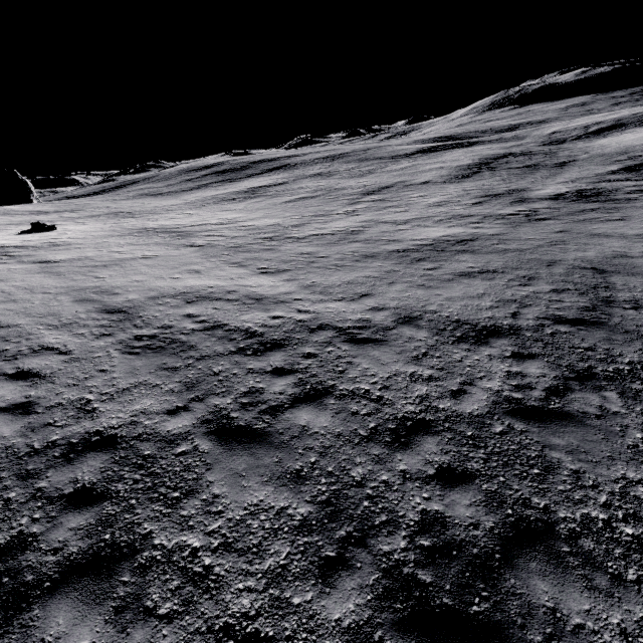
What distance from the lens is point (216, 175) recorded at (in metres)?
71.4

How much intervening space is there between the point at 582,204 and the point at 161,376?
22.8m

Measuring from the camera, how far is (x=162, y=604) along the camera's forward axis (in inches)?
156

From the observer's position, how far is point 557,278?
11016 mm

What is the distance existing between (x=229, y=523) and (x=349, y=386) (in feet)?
11.4

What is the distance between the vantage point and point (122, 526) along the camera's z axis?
15.4 ft

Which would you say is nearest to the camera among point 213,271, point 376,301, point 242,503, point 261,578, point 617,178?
point 261,578

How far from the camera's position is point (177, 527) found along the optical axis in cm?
470

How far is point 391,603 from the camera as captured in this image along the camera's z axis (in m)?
3.98

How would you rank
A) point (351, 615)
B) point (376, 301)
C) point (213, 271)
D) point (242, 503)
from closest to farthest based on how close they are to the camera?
point (351, 615) < point (242, 503) < point (376, 301) < point (213, 271)

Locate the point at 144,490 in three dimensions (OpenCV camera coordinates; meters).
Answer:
(-2.86, 2.73, 5.18)

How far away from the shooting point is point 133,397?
6.92 meters

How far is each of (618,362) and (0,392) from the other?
13.7 meters

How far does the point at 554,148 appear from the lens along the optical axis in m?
37.6

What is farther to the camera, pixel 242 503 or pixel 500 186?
pixel 500 186

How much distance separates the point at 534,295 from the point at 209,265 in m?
12.7

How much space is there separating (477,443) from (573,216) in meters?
16.6

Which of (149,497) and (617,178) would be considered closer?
(149,497)

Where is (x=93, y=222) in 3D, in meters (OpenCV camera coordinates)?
(-21.71, -9.44, 30.67)

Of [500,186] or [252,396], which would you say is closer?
[252,396]

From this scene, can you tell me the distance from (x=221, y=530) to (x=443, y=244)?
46.7ft

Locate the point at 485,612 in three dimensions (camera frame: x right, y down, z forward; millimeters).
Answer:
(1983, 3511, 3881)

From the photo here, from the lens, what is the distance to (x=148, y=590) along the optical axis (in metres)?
4.07
